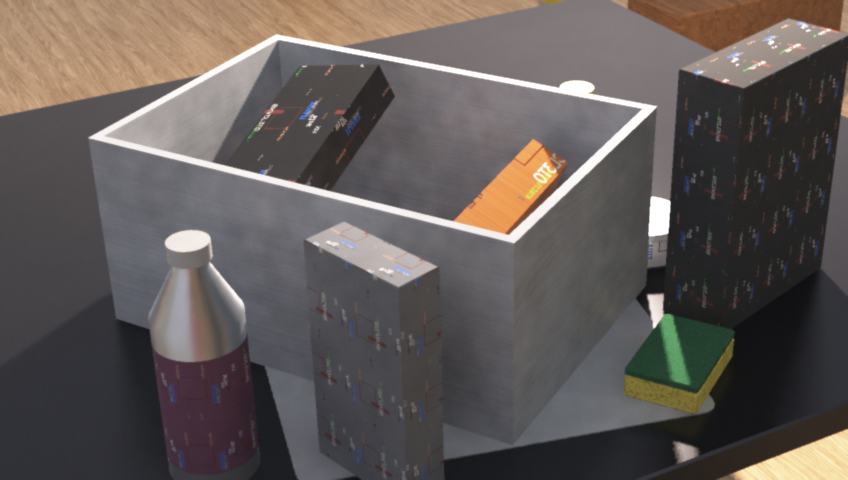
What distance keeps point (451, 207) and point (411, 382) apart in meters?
0.385

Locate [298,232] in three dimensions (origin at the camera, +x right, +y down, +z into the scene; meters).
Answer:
(-0.094, -0.006, 1.038)

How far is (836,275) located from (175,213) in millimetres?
578

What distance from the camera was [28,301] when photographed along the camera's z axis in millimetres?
1223

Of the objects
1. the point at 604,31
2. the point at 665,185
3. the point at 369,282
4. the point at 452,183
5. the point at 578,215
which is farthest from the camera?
the point at 604,31

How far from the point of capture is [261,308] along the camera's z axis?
1095 millimetres

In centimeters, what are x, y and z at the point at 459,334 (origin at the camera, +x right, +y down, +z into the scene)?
(2.6, 6.8, 100.1)

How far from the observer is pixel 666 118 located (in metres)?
1.535

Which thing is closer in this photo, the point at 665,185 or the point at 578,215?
the point at 578,215

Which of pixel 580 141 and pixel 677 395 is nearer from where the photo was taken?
pixel 677 395

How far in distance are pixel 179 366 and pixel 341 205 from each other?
167 millimetres

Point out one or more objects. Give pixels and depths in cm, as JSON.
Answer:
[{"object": "box", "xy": [752, 171], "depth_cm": 109.1}]

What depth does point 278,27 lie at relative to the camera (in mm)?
3856

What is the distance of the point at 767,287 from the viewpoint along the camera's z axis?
1.176 m

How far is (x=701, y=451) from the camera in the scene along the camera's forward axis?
101.2 cm

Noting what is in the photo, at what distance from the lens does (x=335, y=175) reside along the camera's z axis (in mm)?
1149

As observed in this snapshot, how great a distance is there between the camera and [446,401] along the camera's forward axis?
1037 millimetres

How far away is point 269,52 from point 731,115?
45.0 centimetres
